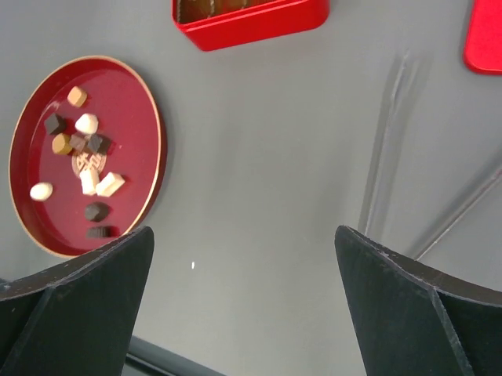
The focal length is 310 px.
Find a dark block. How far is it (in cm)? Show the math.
Pixel: (55, 123)
Edge pixels: (47, 132), (62, 117)
Size in pixels = √((62 - 47)² + (132 - 117)²) = 21 px
Real size ≈ 3.3 cm
Distance from the camera = focal length · real size / size in pixels = 310 · 3.3 / 21 = 48.7 cm
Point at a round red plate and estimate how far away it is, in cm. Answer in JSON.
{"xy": [119, 97], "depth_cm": 46.2}
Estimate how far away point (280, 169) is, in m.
0.37
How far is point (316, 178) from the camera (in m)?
0.35
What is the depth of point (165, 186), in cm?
42.4
